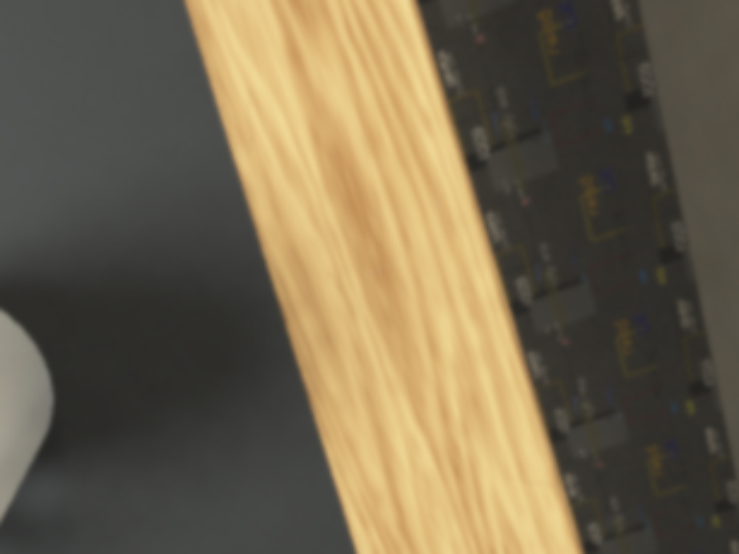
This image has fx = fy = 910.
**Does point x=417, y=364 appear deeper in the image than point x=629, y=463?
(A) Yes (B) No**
(B)

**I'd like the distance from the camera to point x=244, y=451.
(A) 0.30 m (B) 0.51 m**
(A)

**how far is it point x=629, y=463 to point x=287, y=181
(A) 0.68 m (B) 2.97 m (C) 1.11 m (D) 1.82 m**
(C)

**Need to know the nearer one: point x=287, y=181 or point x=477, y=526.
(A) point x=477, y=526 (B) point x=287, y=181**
(B)

